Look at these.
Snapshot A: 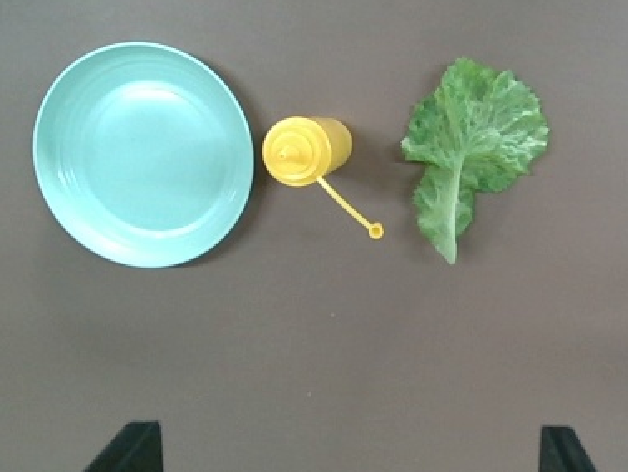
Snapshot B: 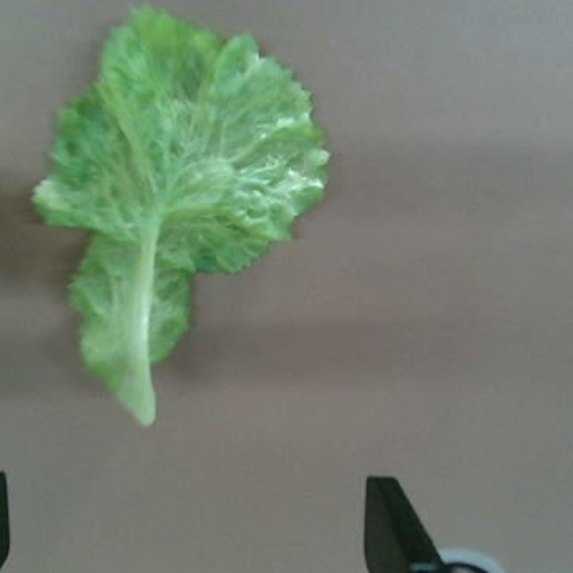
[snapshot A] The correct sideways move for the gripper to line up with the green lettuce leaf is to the right.
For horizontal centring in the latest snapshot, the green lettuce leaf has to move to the right.
